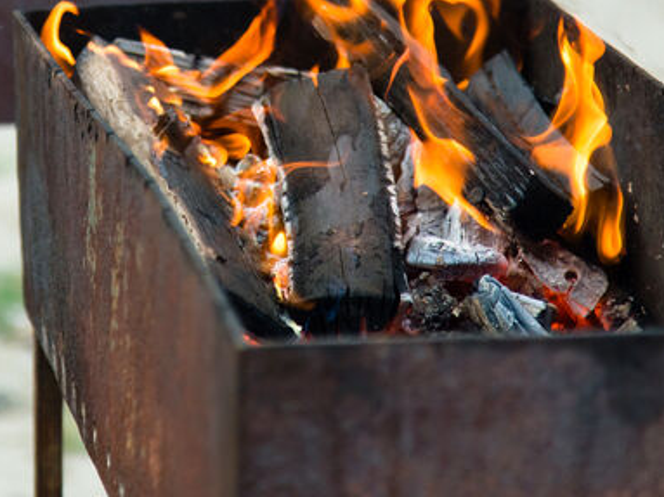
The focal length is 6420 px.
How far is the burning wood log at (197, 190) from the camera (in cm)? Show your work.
Edge pixels: (85, 45), (290, 337)
Physical size ≈ 23.8 cm
Size in pixels = √((290 − 85)² + (337 − 45)²) = 357 px
Distance = focal length × physical size ÷ size in pixels = 6420 × 23.8 ÷ 357 = 428.0 cm
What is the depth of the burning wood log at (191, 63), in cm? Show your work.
Edge pixels: (111, 43), (295, 75)
Physical size ≈ 12.8 cm
Size in pixels = √((295 − 111)² + (75 − 43)²) = 187 px
Distance = focal length × physical size ÷ size in pixels = 6420 × 12.8 ÷ 187 = 439.4 cm
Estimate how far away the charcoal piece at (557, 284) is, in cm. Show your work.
Edge pixels: (516, 247), (604, 298)
Physical size ≈ 6.8 cm
Size in pixels = √((604 − 516)² + (298 − 247)²) = 102 px
Distance = focal length × physical size ÷ size in pixels = 6420 × 6.8 ÷ 102 = 428.0 cm
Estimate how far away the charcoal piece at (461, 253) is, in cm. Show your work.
Edge pixels: (406, 250), (505, 262)
Physical size ≈ 6.7 cm
Size in pixels = √((505 − 406)² + (262 − 250)²) = 100 px
Distance = focal length × physical size ÷ size in pixels = 6420 × 6.7 ÷ 100 = 430.1 cm
